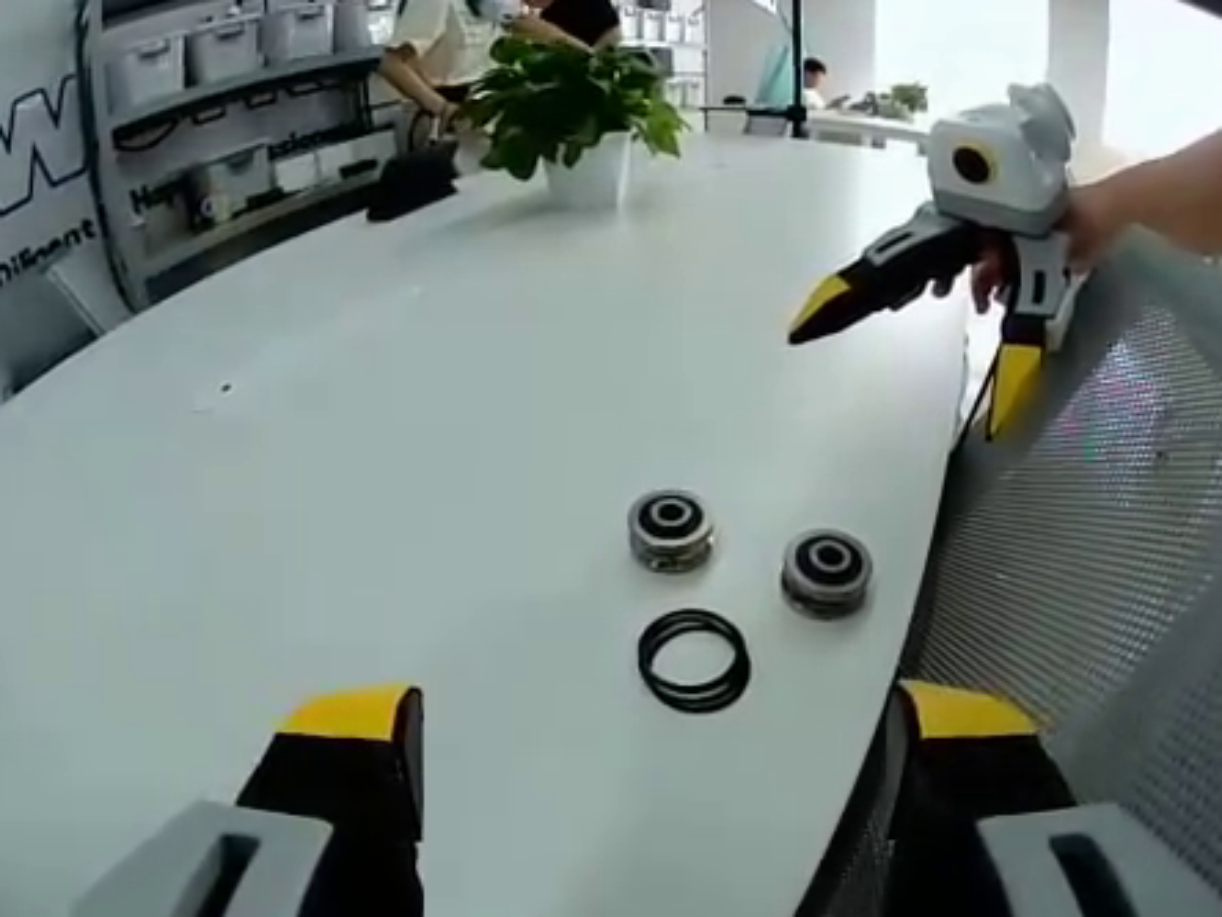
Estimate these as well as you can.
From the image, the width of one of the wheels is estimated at 0.04m.
